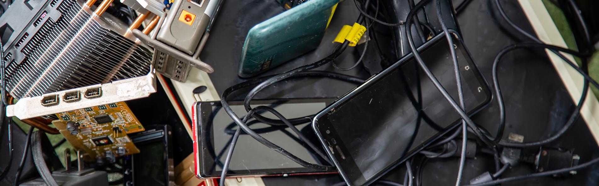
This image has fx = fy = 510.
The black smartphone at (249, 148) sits 45 cm from the camera.
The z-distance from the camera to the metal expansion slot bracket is 41 cm.
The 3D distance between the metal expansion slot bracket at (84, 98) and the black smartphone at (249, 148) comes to 14 cm.
